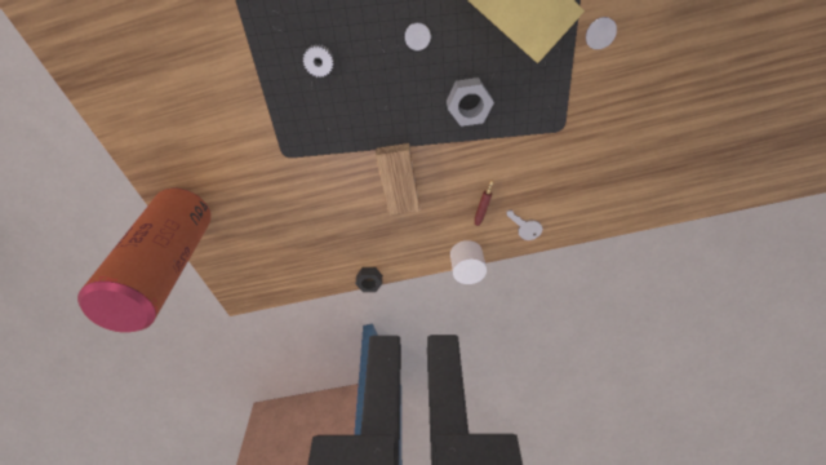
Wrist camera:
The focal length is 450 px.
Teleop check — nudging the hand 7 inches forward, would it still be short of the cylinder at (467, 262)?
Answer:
yes
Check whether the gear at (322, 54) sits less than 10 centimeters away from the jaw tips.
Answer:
no
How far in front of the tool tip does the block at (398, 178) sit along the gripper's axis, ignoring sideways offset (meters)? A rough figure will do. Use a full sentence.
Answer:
The forward offset of the block at (398, 178) from the gripper's fingertips along the gripper's axis is 0.26 meters.
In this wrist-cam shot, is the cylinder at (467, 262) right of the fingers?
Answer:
yes
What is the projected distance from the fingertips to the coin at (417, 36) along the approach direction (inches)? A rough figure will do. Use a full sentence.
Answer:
Along the gripper's pointing direction, the coin at (417, 36) lies ahead of the fingertips by 11 inches.
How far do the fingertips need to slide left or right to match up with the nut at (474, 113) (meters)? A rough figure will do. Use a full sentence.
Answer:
To be in line with the nut at (474, 113), the fingertips should slide 0.05 meters to the right.
